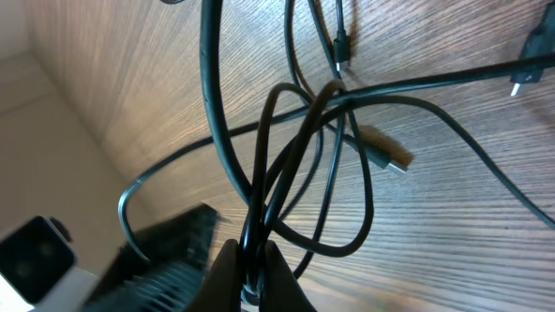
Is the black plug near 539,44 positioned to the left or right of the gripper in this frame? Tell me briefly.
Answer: Right, judging by the image.
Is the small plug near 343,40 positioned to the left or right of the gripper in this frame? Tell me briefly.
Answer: Right, judging by the image.
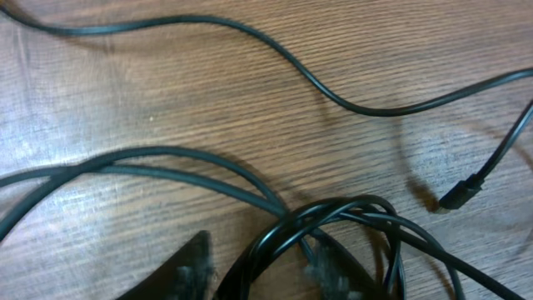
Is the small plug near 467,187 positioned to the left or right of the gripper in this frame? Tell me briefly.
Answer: Right, judging by the image.
